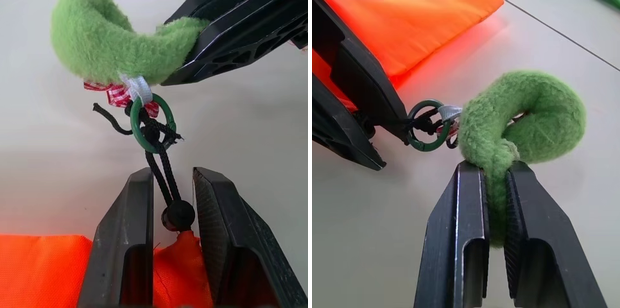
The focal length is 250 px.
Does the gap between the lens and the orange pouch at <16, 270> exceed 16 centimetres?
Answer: No.
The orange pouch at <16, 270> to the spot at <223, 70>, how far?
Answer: 11.2 centimetres.
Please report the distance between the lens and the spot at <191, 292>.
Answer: 7.7 centimetres.
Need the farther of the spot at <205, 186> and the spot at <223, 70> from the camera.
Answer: The spot at <223, 70>.
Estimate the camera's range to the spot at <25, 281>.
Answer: 8.2 centimetres.
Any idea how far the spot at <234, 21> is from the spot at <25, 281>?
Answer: 11.6 centimetres.
